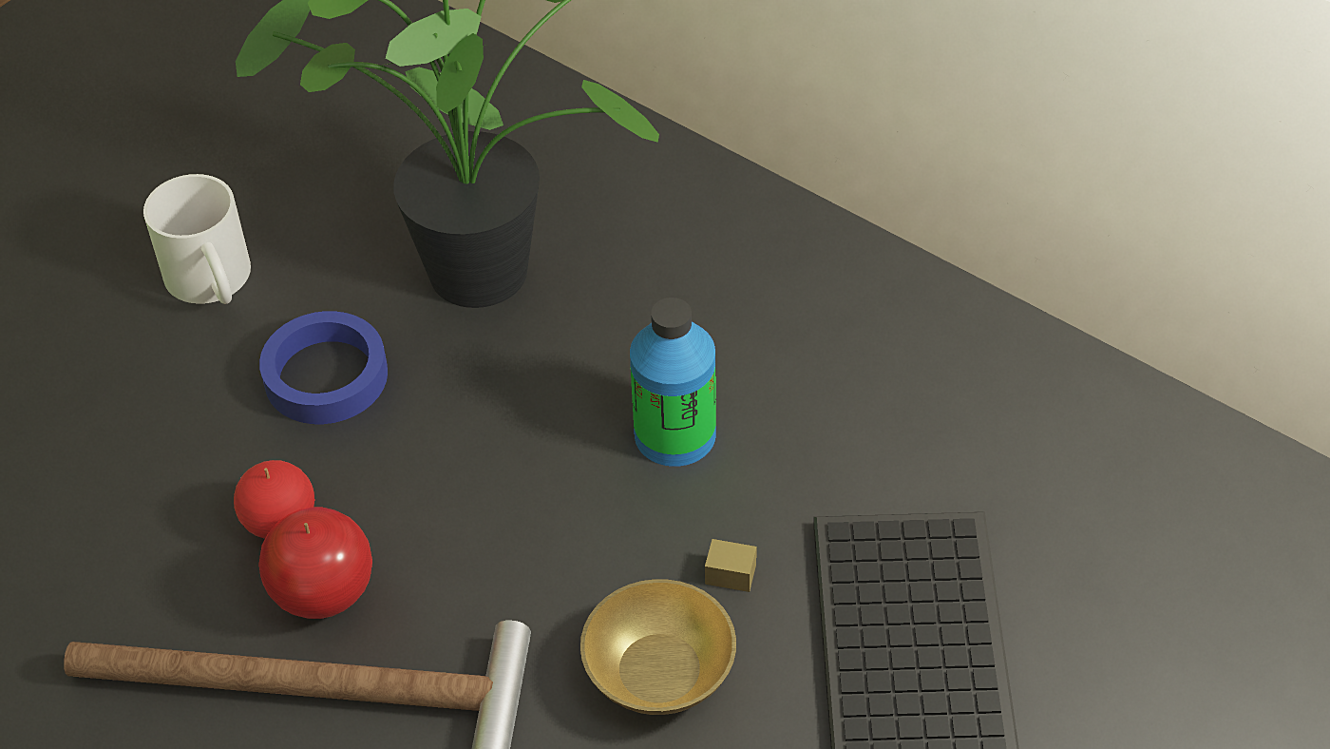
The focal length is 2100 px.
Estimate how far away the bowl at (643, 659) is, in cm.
153.1
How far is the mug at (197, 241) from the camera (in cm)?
176.1
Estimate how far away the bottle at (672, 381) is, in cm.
159.4
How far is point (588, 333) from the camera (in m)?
1.741
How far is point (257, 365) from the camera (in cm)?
172.7
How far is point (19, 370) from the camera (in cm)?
173.0
